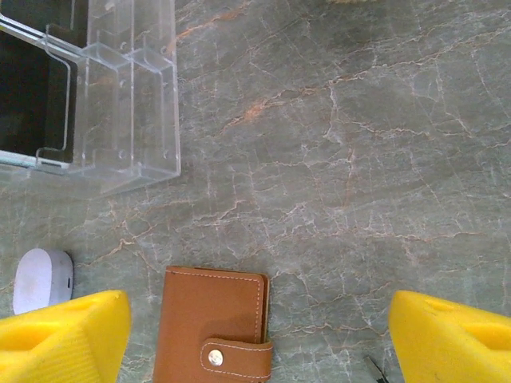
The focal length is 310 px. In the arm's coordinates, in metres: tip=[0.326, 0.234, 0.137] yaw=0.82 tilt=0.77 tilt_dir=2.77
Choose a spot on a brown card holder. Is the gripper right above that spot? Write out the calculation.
Brown card holder: pixel (213, 321)
Where the gripper would land: (322, 285)
Offset right in the picture: about -0.069 m
Offset up in the picture: about -0.023 m
Picture right, in the arm's axes = (cos(yaw), sin(yaw)) = (cos(0.82), sin(0.82)) = (0.682, 0.731)
Picture up, in the arm's axes = (-sin(yaw), cos(yaw)) = (-0.731, 0.682)
Move = offset right * picture right + offset up * picture up = -0.069 * (0.682, 0.731) + (-0.023) * (-0.731, 0.682) = (-0.030, -0.066) m
Target = tip + move = (0.326, 0.234) + (-0.030, -0.066) = (0.296, 0.168) m
Length of the move = sqrt((-0.030)^2 + (-0.066)^2) = 0.072 m
Lined up (within 0.02 m)? 0.072 >= 0.02, so no
